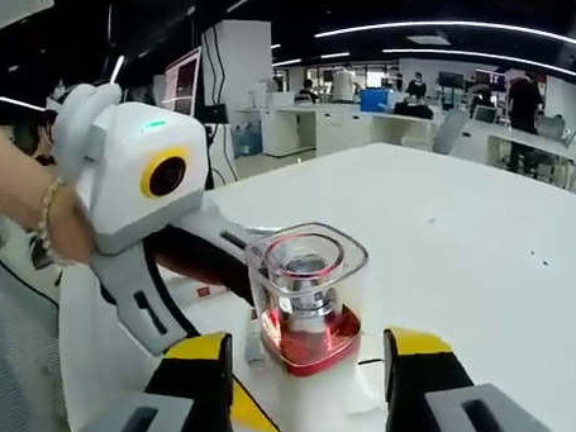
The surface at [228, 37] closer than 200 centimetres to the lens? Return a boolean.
false
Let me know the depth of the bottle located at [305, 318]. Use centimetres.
I'd estimate 9.1 centimetres.
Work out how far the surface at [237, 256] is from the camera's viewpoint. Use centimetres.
It's roughly 16.0 centimetres from the lens.
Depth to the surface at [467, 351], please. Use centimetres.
Looks like 19.6 centimetres.
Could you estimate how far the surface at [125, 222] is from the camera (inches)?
It's 4.4 inches away.
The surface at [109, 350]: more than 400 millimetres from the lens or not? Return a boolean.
false
